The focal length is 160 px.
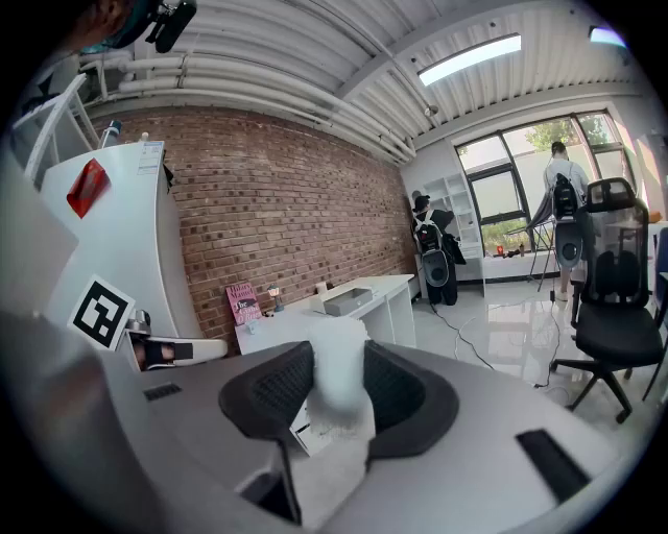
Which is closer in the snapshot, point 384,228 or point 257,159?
point 257,159

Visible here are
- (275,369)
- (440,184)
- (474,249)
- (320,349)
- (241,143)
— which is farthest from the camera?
(440,184)

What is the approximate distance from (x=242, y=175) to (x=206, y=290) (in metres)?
0.85

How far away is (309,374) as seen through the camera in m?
0.10

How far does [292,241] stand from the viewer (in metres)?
1.22

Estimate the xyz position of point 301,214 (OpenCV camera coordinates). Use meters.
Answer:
(-0.310, -0.441, 1.290)

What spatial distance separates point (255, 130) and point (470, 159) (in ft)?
10.64

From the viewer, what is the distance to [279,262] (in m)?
1.13

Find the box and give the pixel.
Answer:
(348, 300)

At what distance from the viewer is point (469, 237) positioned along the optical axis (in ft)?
6.59

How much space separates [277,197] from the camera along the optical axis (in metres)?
1.16

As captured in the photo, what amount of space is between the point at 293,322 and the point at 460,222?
2.70 m

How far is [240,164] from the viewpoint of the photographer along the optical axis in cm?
97.3

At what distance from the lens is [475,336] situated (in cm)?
112.1

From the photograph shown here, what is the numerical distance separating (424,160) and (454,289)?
92.22 inches

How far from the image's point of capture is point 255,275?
100.8 cm

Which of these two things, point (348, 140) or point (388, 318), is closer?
point (388, 318)

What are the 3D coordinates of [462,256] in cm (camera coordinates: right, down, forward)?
(161.8, -12.9, 172.7)
